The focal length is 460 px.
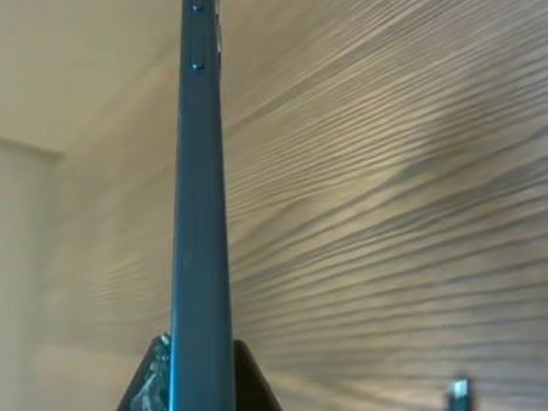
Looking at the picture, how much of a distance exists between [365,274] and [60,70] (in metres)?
0.513

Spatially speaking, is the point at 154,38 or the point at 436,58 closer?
the point at 436,58

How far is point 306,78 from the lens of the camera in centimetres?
34.1

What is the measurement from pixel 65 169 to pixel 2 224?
221 millimetres

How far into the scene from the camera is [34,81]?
60.1 cm

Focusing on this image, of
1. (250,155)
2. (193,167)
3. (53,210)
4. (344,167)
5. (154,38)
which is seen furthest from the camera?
(53,210)

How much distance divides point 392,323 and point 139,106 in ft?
1.450

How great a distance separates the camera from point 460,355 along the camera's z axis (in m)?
0.228

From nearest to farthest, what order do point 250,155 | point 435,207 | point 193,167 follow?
point 193,167, point 435,207, point 250,155

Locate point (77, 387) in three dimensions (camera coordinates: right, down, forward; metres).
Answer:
(-0.264, 0.246, 0.581)

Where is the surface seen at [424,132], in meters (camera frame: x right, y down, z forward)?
(0.082, -0.041, 0.262)

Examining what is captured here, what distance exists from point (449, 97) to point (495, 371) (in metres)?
0.137

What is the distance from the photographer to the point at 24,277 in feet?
2.880

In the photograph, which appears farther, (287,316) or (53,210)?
(53,210)

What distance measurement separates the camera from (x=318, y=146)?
321mm

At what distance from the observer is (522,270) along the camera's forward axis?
215 millimetres

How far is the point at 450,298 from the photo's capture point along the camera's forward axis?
236 mm

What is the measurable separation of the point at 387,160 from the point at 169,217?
0.846 feet

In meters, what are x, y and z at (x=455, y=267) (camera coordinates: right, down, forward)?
(0.088, 0.031, 0.237)

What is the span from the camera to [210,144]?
9.0 cm

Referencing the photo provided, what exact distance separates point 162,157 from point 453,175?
33.7 cm

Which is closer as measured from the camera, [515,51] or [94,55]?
[515,51]

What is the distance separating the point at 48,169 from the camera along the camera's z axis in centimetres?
88.6
